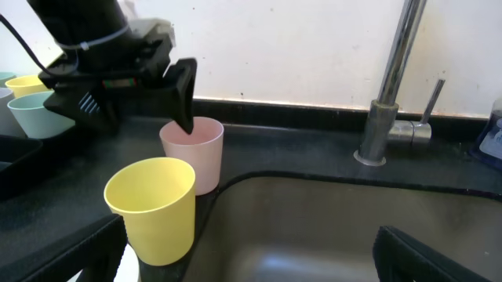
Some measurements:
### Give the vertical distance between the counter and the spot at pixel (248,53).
0.137 meters

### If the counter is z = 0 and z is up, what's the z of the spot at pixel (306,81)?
0.092 meters

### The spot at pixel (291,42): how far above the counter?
0.159 meters

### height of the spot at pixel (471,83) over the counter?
0.102 meters

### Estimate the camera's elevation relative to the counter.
0.228 meters

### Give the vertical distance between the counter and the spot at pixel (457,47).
0.157 meters

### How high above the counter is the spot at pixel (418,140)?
0.047 meters

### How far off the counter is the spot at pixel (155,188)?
0.053 meters

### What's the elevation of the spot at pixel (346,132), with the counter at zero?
0.000 meters

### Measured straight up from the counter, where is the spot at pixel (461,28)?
0.186 meters

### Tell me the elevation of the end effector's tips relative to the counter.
0.149 meters

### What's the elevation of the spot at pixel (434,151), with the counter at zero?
0.000 meters

